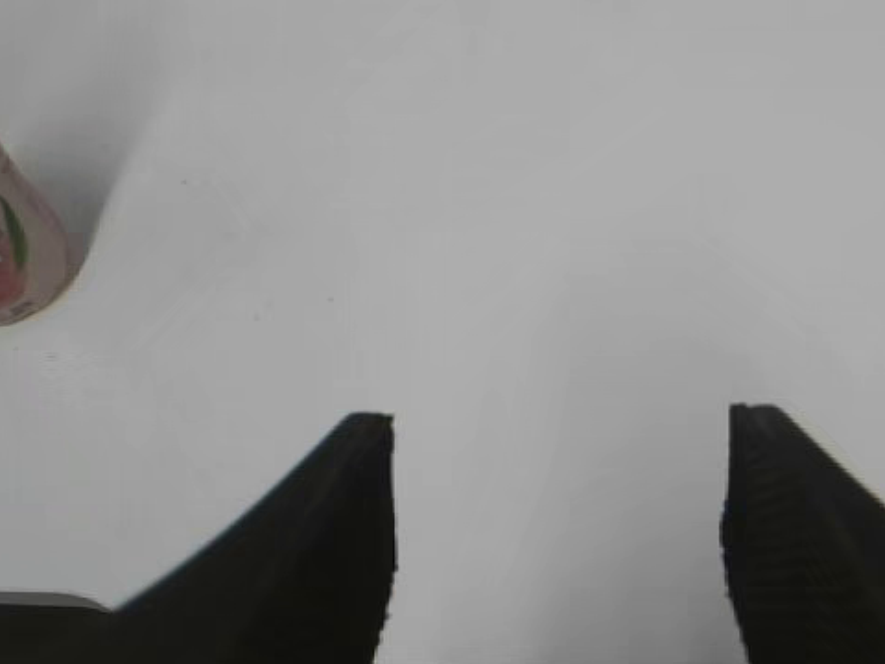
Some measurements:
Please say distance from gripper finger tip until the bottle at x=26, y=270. roughly 14.2 inches
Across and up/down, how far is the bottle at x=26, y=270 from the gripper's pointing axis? left: 9.0 inches, down: 3.3 inches
